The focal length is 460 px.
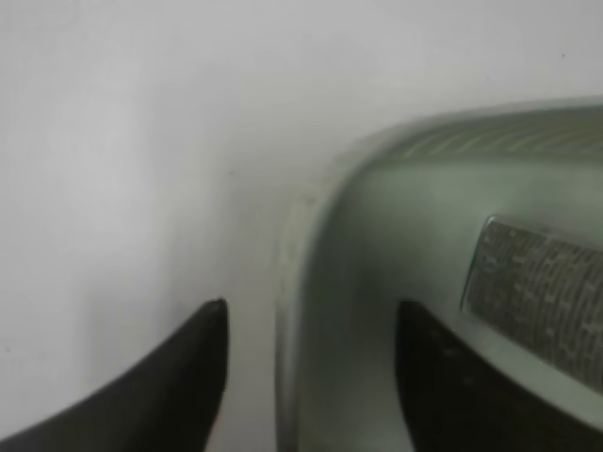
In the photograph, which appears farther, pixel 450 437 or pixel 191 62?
pixel 191 62

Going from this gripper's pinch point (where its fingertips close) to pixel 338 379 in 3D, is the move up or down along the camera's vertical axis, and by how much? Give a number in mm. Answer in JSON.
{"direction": "down", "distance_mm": 33}

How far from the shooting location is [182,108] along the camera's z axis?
6.44 inches

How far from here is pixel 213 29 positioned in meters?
0.163

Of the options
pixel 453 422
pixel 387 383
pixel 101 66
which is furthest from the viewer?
pixel 387 383

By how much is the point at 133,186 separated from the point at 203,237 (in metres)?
0.030

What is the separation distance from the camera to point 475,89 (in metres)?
0.179

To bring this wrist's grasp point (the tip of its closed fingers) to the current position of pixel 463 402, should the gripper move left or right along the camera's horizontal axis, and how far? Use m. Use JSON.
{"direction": "right", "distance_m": 0.024}

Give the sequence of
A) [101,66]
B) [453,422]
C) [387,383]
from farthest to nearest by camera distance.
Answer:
[387,383]
[101,66]
[453,422]

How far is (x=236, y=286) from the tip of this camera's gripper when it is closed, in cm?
6.0

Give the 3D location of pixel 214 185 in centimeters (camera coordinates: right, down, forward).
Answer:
(-3.3, -1.0, 16.8)

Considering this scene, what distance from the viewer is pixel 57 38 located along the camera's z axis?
0.510ft

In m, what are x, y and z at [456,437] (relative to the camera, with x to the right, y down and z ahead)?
(0.025, 0.038, 0.078)

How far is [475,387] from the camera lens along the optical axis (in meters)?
0.079

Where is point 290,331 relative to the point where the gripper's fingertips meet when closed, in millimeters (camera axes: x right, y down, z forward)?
(-8, 14, 62)

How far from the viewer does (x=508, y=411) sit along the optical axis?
0.236 feet

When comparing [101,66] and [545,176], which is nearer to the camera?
[101,66]

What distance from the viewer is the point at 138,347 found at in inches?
6.66

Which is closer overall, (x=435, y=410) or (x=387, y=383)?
(x=435, y=410)

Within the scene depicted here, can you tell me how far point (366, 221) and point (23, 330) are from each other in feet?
0.423

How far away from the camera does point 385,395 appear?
18.4 cm

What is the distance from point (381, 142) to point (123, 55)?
96 millimetres

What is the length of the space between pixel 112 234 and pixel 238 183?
0.048 meters

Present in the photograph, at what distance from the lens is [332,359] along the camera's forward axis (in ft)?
0.594

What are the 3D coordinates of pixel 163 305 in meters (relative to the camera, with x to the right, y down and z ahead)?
(-0.051, 0.034, 0.169)

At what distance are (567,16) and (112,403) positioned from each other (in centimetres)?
20.2

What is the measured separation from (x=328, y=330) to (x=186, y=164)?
8.3 cm
